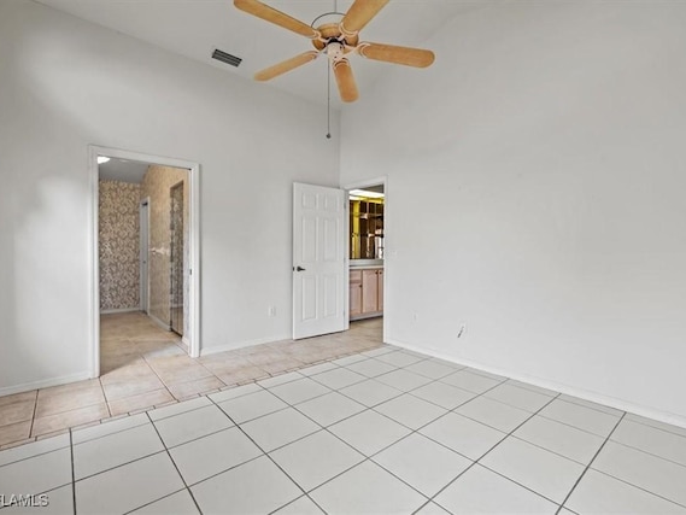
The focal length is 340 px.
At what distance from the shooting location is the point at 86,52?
3.20m

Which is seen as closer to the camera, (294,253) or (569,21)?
(569,21)

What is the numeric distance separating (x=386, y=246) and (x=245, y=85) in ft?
8.66

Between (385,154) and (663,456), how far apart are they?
380 cm

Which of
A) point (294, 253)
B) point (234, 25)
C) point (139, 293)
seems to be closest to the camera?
point (234, 25)

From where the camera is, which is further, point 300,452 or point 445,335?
point 445,335

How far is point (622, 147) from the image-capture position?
102 inches

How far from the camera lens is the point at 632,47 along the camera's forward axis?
99.9 inches

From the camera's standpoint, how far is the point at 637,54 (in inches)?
99.1

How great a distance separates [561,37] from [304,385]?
375cm

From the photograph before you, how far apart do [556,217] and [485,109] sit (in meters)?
1.32

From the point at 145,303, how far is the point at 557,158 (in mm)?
7041

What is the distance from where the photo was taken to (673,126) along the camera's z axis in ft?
7.82

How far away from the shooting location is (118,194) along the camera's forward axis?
6838mm

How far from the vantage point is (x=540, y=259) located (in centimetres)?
306

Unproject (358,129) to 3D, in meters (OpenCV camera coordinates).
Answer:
(0.23, -1.81, 4.88)

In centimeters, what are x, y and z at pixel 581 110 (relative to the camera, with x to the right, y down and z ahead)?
(197, -121, 279)

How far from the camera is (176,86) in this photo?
12.2ft

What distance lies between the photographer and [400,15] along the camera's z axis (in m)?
3.55

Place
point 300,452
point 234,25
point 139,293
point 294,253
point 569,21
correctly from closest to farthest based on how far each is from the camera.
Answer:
point 300,452 → point 569,21 → point 234,25 → point 294,253 → point 139,293

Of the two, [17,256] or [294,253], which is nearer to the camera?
[17,256]

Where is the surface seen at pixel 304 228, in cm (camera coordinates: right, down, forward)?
(-52, -39, 471)

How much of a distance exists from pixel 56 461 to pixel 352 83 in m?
3.08
